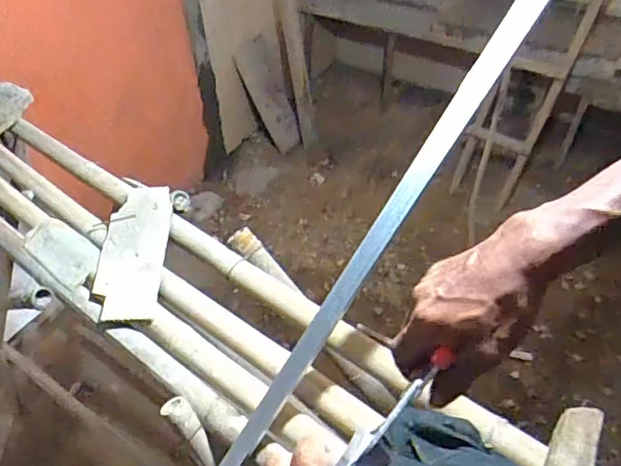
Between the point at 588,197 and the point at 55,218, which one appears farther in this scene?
the point at 55,218

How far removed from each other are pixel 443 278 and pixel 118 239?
0.859m

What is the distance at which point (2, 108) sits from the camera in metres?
1.423

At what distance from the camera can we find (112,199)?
49.32 inches

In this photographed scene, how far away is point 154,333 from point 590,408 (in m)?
0.716

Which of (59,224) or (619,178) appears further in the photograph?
(59,224)

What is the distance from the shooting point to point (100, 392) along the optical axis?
2.608 meters

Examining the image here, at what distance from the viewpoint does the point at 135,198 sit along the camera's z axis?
1196 millimetres

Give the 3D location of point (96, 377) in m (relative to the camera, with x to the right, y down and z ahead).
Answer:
(-1.083, 0.729, 2.635)

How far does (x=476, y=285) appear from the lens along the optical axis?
383 millimetres

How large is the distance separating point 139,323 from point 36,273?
0.284 metres

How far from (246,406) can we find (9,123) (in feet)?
3.587

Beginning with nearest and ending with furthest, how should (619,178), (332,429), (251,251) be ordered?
(619,178)
(332,429)
(251,251)

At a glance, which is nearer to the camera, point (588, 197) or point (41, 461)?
point (588, 197)

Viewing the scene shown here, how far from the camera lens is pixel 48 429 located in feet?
7.715

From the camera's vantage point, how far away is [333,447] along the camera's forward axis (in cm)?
81.6

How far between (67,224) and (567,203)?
1.081 m

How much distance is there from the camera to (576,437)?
29.72 inches

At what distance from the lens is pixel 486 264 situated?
39.3 centimetres

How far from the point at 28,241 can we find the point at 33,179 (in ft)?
0.830

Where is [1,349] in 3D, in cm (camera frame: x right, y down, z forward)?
(-126.8, 47.9, 211.9)

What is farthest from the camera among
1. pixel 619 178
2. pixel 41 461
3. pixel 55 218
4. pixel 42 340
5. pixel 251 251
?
pixel 42 340

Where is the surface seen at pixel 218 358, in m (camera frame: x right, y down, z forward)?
(-0.163, 0.221, 0.930)
